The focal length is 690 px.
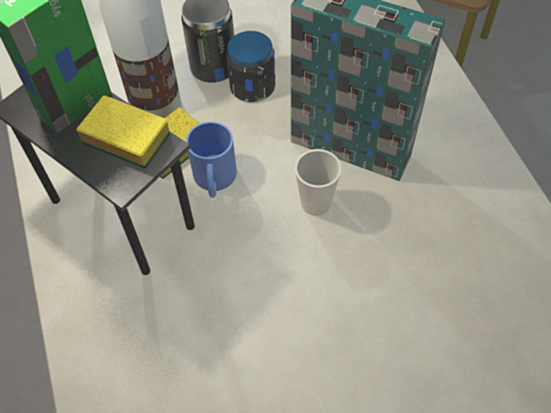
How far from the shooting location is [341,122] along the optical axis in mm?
1041

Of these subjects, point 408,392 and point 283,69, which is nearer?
point 408,392

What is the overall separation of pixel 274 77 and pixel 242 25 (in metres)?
0.177

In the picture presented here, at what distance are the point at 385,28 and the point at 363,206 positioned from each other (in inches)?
12.00

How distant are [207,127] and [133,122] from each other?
0.221 m

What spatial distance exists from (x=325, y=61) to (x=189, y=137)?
0.790 ft

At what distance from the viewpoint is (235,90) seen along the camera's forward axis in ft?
3.844

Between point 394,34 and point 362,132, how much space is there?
0.207 metres

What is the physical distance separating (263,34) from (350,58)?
0.846 ft

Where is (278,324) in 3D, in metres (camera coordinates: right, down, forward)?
(0.004, 0.166, 0.973)

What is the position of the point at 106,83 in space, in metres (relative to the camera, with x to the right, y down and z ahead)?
(-0.222, -0.161, 0.902)

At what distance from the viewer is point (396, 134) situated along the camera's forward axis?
1.008 metres

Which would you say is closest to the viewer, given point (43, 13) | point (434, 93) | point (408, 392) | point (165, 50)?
point (43, 13)

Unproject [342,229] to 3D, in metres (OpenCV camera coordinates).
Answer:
(0.102, 0.034, 1.053)

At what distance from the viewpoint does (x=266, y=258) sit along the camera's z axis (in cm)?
102.9

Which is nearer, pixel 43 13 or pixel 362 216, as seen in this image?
pixel 43 13

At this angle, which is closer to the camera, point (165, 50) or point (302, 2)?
point (302, 2)

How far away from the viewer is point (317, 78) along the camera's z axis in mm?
984

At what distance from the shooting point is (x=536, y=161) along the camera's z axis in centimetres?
217.0

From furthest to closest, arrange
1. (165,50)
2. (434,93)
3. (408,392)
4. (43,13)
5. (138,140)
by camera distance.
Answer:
(434,93) → (165,50) → (408,392) → (138,140) → (43,13)

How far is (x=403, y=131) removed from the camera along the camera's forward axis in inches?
39.16

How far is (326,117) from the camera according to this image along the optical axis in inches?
41.22

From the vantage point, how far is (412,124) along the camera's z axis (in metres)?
0.974
